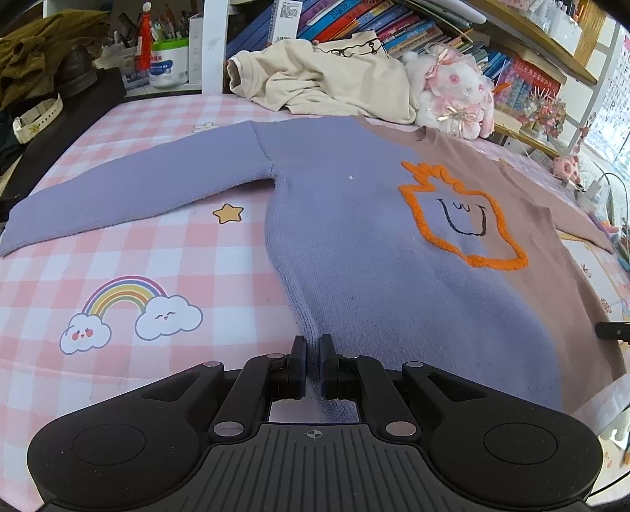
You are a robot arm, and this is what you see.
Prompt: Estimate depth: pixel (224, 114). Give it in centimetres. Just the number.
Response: 37.1

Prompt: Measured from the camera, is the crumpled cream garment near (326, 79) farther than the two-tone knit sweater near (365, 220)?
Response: yes

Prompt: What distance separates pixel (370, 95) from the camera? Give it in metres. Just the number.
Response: 0.426

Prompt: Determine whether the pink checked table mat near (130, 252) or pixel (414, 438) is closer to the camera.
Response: pixel (414, 438)

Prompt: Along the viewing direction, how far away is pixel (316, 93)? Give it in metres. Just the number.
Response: 0.410

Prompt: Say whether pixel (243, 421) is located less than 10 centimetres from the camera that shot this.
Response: yes

